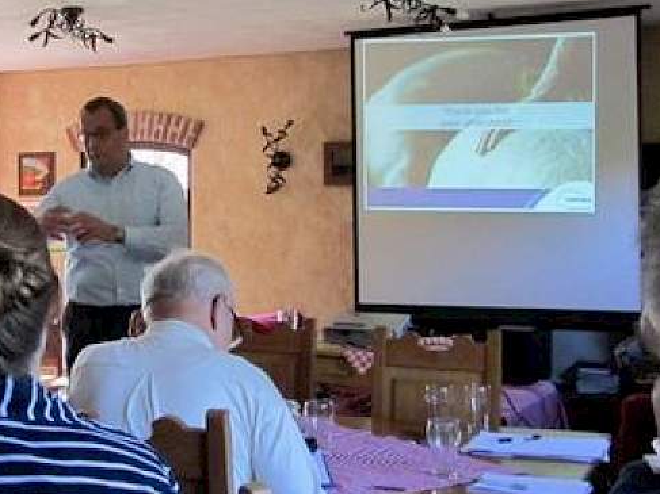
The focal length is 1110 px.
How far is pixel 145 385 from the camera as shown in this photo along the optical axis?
90.2 inches

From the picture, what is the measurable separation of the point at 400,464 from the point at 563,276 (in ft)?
11.5

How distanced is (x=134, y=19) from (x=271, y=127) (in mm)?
1533

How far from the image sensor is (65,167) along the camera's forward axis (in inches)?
316

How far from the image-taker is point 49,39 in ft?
22.0

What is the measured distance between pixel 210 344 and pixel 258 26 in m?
4.35

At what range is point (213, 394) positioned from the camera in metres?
2.23

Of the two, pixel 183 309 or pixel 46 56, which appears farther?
pixel 46 56

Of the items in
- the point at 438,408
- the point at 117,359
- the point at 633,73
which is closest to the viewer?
the point at 117,359

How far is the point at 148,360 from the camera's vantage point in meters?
2.32

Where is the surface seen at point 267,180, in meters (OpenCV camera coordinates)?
(-0.43, -0.45, 7.53)

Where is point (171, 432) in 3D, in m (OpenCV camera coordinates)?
(-0.26, 0.30, 1.81)

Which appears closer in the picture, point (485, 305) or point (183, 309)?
point (183, 309)

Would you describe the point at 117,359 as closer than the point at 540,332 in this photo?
Yes

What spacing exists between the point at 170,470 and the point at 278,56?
6.06 meters

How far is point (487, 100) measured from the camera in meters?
6.18

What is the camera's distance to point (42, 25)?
6.32 m

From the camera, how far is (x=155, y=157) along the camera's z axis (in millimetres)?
7932

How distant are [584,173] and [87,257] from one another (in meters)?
2.97

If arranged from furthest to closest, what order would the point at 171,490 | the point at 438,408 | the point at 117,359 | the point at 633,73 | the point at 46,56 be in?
the point at 46,56 > the point at 633,73 > the point at 438,408 > the point at 117,359 > the point at 171,490

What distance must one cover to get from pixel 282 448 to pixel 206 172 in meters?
5.66

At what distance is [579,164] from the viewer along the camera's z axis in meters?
6.02

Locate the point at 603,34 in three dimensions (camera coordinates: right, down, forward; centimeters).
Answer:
(140, -110, 586)
